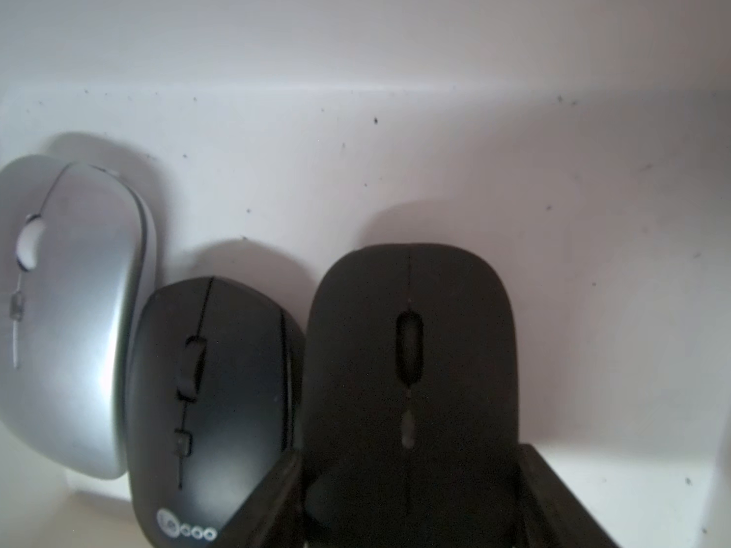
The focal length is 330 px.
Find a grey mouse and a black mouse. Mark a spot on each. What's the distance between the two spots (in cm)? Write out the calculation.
Grey mouse: at (63, 254), depth ≈ 9.9 cm
Black mouse: at (409, 416), depth ≈ 8.0 cm
Difference in the image plane ≈ 11.1 cm
Depth difference = 9.9 - 8.0 = 1.9 cm
Total distance = √(difference in the image plane² + depth difference²) = √(11.1² + 1.9²) = 11.3 cm
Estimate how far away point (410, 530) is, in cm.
7.7
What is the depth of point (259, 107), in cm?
10.3
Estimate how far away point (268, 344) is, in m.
0.095
